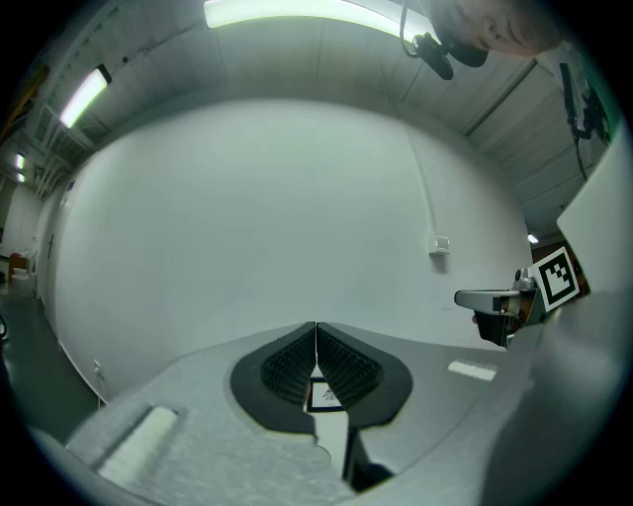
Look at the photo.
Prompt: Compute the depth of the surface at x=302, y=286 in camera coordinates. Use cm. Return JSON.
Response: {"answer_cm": 44.9}

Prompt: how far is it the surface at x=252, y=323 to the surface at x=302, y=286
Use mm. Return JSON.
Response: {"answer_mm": 192}

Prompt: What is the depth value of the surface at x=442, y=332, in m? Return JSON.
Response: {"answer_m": 0.456}

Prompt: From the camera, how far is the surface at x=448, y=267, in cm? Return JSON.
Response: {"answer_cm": 52.5}

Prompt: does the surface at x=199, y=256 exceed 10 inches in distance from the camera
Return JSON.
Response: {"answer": true}

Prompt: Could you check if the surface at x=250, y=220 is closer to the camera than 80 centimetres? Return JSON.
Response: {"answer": true}

